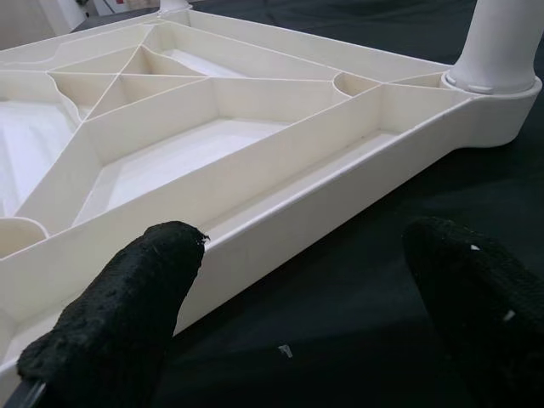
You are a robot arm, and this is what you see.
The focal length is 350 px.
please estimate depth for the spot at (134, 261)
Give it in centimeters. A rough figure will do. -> 7 cm
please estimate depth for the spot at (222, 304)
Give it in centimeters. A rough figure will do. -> 14 cm
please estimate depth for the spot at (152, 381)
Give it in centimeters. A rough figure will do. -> 7 cm
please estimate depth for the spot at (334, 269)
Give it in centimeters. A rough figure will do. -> 15 cm
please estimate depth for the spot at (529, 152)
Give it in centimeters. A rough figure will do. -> 20 cm
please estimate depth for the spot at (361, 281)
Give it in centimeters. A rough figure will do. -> 15 cm
